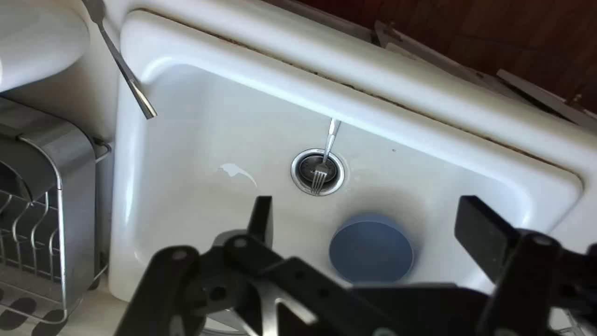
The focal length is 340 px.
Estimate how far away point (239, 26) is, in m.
0.418
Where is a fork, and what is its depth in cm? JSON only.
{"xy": [126, 70], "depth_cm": 45.1}
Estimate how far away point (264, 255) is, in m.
0.108
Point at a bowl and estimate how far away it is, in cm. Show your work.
Location: (371, 252)
Opposite edges: (329, 248), (413, 248)
Span in pixels = 413 - 329 = 84 px
Real span ≈ 17.3 cm
Depth = focal length × real span / span in pixels = 340 × 17.3 / 84 = 70.0 cm
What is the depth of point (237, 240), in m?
0.115
